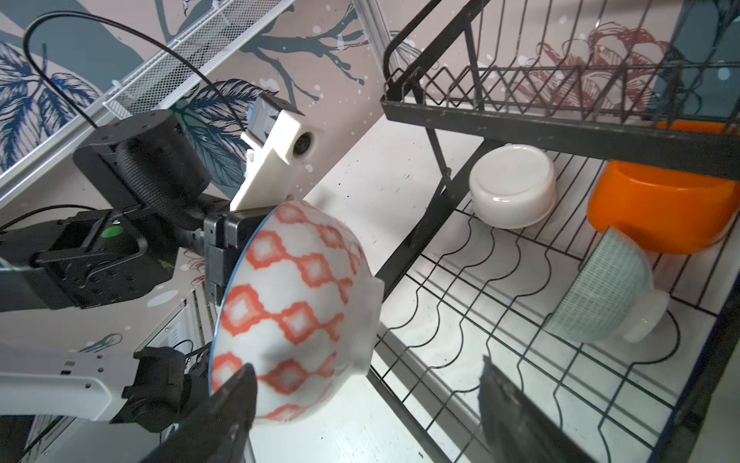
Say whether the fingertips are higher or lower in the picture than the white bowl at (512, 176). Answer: lower
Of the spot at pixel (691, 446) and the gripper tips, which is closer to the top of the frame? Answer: the gripper tips
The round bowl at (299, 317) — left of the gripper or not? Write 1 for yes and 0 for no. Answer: 1
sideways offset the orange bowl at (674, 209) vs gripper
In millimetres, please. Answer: 281 mm to the right
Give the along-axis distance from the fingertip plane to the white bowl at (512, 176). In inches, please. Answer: approx. 10.6 in
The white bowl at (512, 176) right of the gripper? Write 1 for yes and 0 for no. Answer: 1
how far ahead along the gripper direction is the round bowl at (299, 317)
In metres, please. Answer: approx. 0.017 m
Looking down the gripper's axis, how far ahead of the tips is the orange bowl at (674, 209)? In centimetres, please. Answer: approx. 15.3 cm
